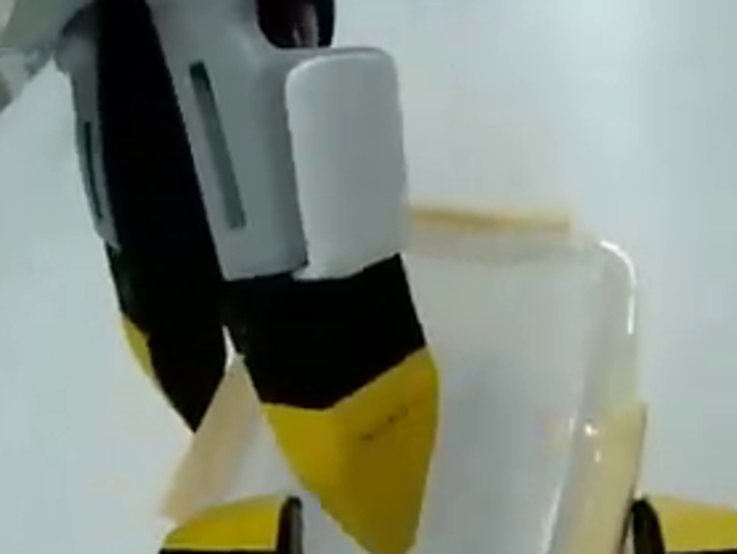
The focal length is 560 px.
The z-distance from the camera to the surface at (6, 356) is 34.7 centimeters.
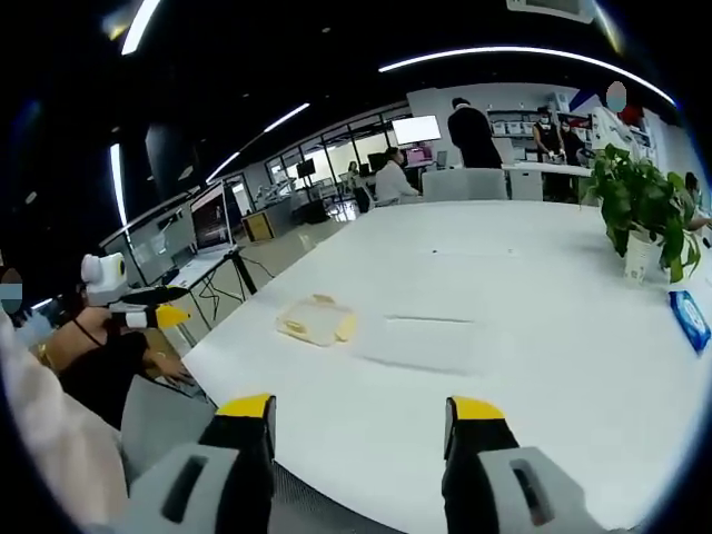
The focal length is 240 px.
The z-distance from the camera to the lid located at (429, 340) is 35.1 centimeters.
